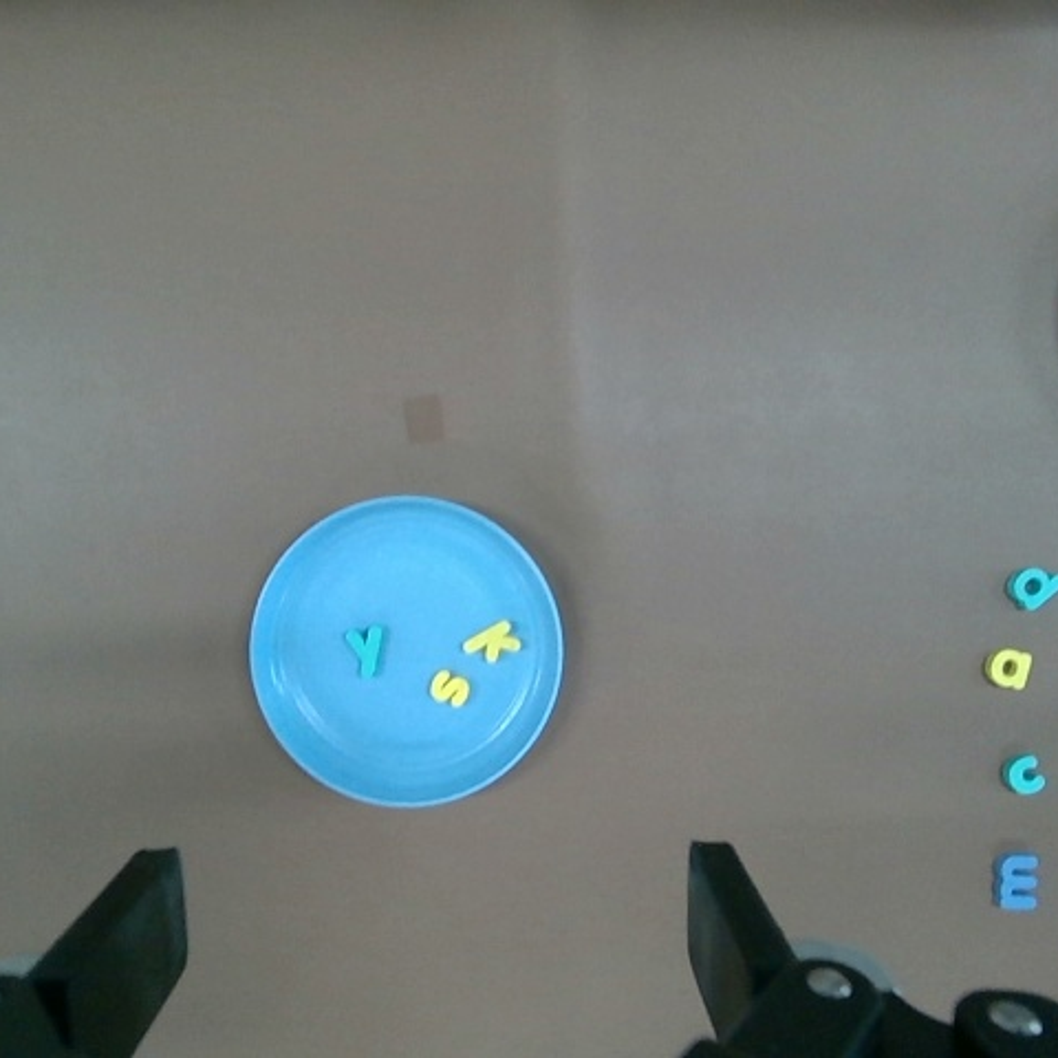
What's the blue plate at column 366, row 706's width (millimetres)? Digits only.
197
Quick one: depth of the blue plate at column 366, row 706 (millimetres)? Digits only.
557
